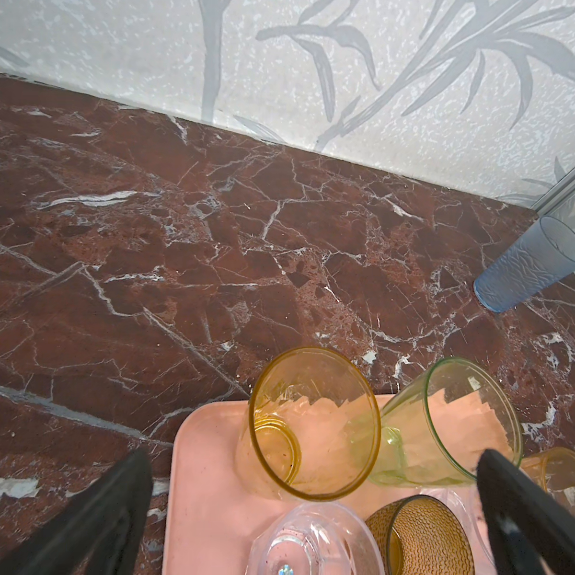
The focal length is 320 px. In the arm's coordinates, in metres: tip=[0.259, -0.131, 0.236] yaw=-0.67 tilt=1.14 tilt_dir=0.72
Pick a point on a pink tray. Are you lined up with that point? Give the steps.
Pink tray: pixel (215, 516)
Where the gripper would land if it went straight down: (213, 520)
Offset right in the picture ≈ 0.001 m
Offset up in the picture ≈ 0.002 m
Picture right, in the arm's axes = (cos(yaw), sin(yaw)) = (cos(-0.67), sin(-0.67)) = (0.784, -0.621)
Picture up, in the arm's axes = (-sin(yaw), cos(yaw)) = (0.621, 0.784)
Move = offset right × picture right + offset up × picture up = 0.001 × (0.784, -0.621) + 0.002 × (0.621, 0.784) = (0.002, 0.001) m
New position = tip + move = (0.259, -0.131) + (0.002, 0.001) = (0.261, -0.130) m
Length of the move = √(0.002² + 0.001²) = 0.002 m
Lined up (within 0.02 m)? 0.002 < 0.02, so yes
